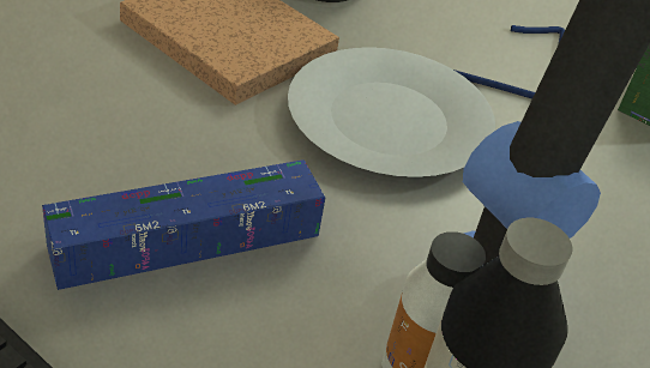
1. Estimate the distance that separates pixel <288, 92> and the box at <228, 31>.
Looks like 9.3 cm.
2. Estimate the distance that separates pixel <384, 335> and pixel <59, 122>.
Looks like 30.8 cm.
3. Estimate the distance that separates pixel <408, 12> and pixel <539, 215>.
Looks like 42.2 cm.
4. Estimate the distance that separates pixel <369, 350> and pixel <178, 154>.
Looks like 22.3 cm.
